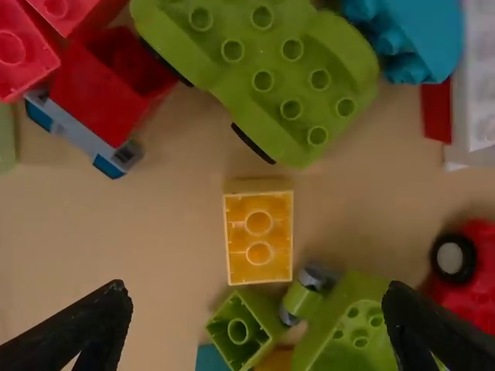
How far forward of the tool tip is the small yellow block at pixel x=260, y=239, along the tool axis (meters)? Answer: 0.051
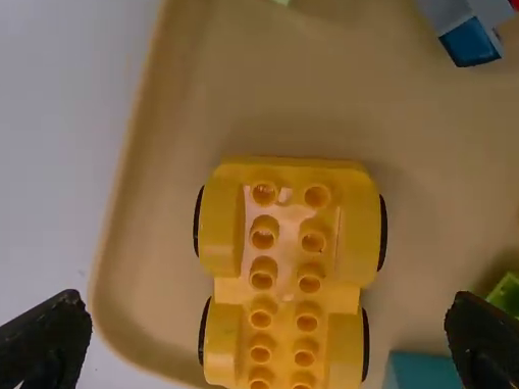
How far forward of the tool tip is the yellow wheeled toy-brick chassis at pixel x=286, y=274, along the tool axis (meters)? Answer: 0.039
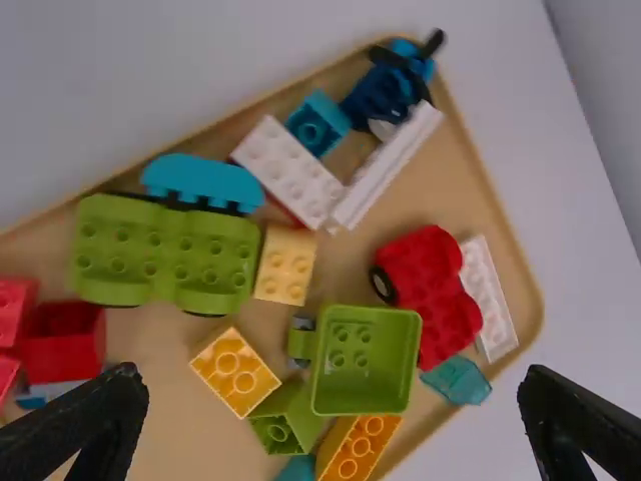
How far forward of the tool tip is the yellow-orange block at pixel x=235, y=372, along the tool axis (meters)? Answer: 0.107
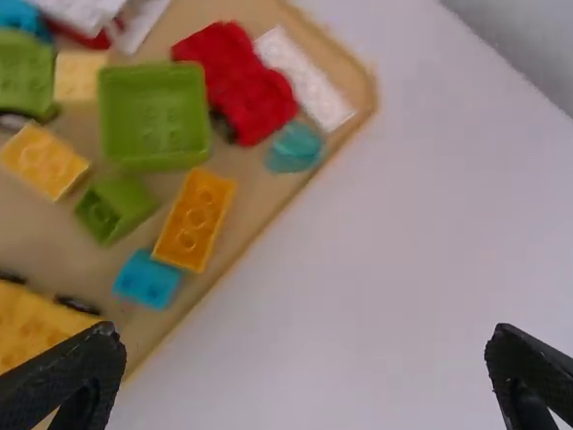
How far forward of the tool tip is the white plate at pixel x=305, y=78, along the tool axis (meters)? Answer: 0.246
